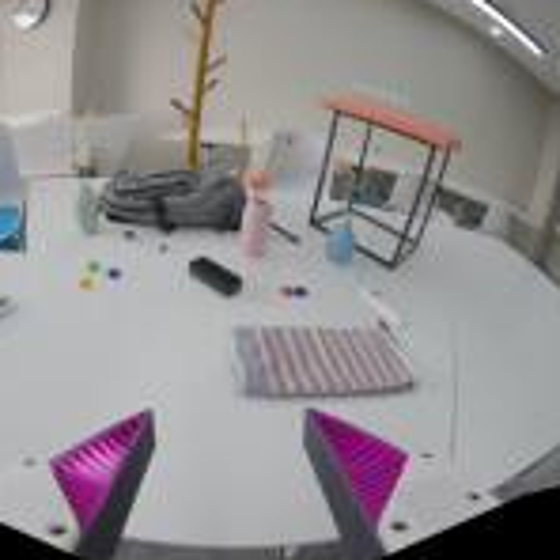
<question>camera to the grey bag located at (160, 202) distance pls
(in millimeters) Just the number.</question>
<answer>894</answer>
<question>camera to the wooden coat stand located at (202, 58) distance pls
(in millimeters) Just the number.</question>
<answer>1166</answer>
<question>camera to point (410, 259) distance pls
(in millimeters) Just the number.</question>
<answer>1134</answer>
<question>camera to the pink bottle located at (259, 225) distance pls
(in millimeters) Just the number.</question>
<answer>852</answer>
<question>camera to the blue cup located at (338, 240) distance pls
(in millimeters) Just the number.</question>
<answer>940</answer>
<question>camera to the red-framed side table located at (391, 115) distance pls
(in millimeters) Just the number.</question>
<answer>804</answer>
